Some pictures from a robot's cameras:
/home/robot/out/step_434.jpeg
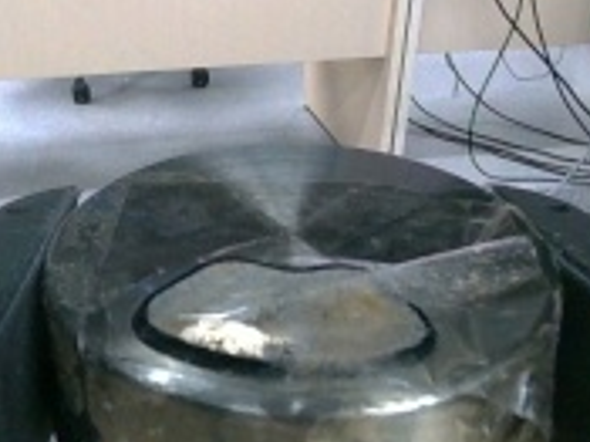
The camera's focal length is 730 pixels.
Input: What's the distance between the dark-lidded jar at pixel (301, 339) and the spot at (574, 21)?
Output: 67.5 inches.
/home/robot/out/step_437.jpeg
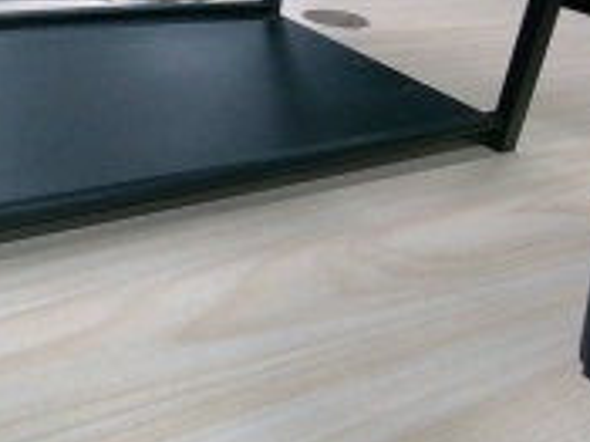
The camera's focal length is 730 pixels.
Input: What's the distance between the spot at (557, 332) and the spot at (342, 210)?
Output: 3.4 inches.
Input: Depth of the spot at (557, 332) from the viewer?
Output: 9.1 inches.
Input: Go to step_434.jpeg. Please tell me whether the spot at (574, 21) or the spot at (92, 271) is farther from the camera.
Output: The spot at (574, 21).
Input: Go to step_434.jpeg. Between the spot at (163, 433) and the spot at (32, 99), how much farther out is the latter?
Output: 81.1 inches.
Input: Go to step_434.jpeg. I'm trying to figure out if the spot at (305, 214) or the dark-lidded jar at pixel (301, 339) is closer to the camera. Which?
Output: The dark-lidded jar at pixel (301, 339).
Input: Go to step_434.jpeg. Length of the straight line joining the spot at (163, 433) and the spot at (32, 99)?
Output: 88.1 inches.
